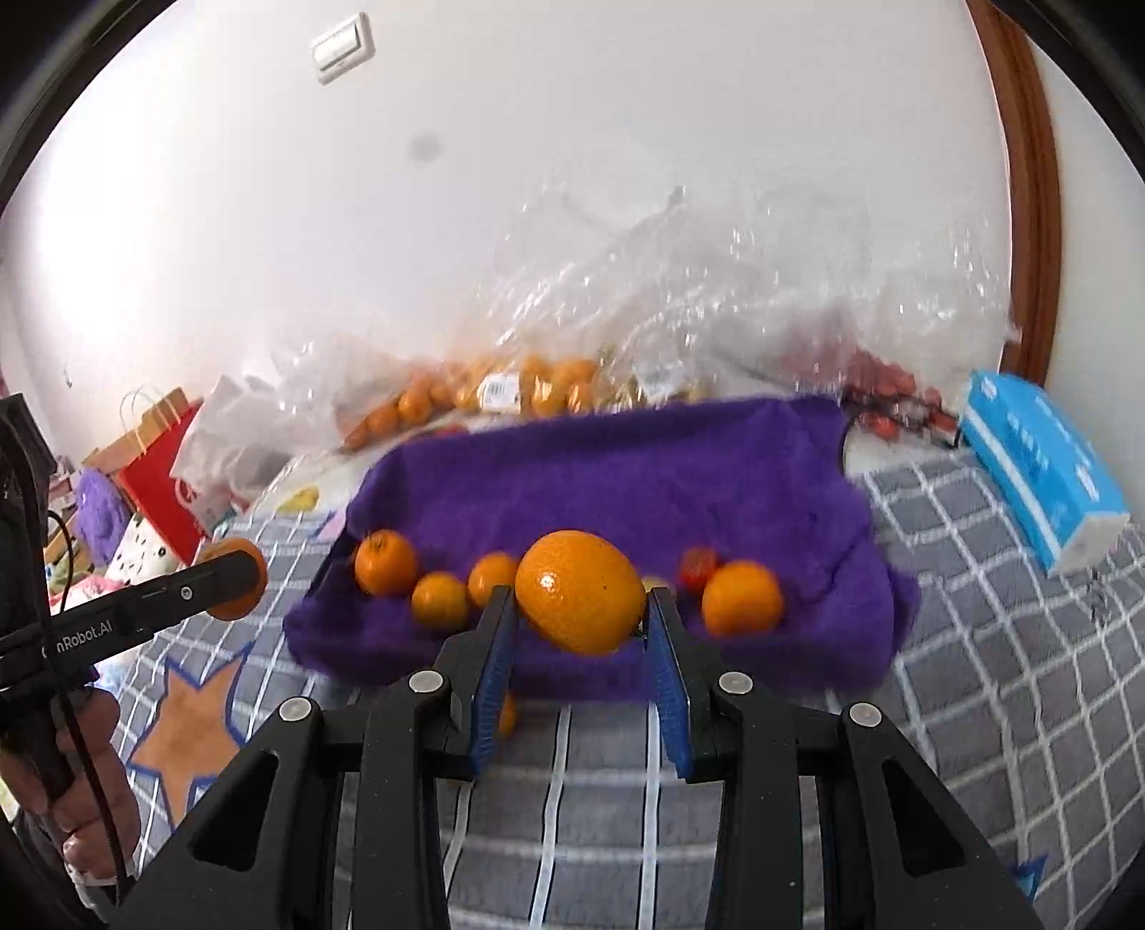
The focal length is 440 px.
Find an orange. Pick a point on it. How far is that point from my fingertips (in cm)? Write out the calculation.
Where the fingertips would meet: pixel (584, 609), depth ≈ 12.9 cm
Orange: pixel (578, 589), depth ≈ 10.4 cm
Forward = object depth − fingertip depth = 10.4 − 12.9 = -2.5 cm
Right of the fingertips ≈ -0.2 cm
Down from the fingertips ≈ -1.2 cm
Distance = √(forward² + right² + down²) = √((-2.5)² + (-0.2)² + (-1.2)²) = 2.8 cm
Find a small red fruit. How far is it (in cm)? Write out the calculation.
Position in the image: (698, 566)
Opposite edges: (683, 589), (709, 547)
Apparent size = √((709 − 683)² + (589 − 547)²) = 49 px
Actual size ≈ 2.6 cm
Depth = focal length × actual size ÷ apparent size = 440 × 2.6 ÷ 49 = 23.3 cm
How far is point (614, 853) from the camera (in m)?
0.133
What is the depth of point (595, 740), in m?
0.179
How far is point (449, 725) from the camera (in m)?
0.069
